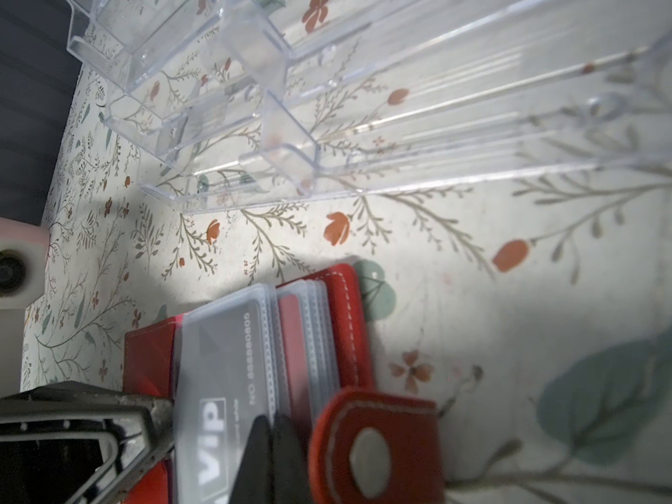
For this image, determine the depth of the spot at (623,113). 8.3 cm
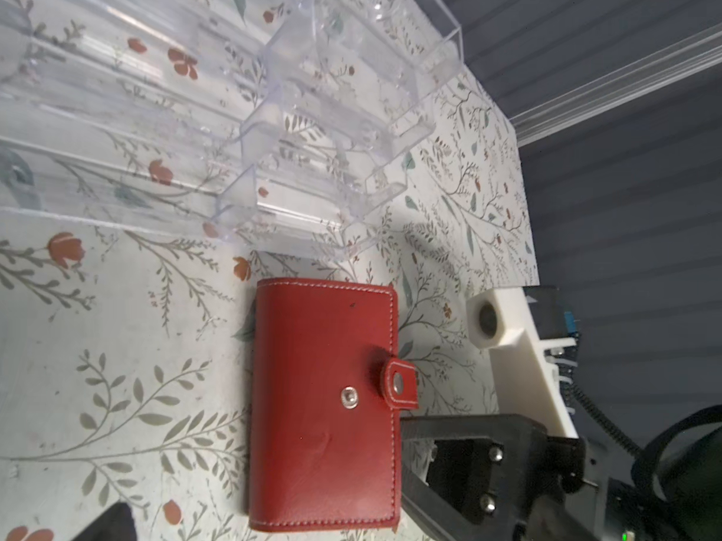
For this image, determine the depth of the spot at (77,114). 15.0 cm
